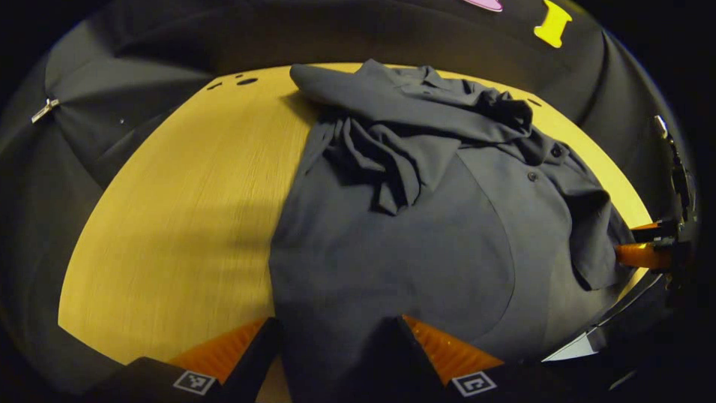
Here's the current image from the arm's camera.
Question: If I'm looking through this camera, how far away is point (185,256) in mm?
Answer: 165 mm.

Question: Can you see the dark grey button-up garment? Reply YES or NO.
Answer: YES.

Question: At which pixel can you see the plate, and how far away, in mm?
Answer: No plate visible.

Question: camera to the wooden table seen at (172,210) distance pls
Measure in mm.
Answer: 200 mm.

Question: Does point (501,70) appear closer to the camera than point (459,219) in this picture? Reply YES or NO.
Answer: NO.

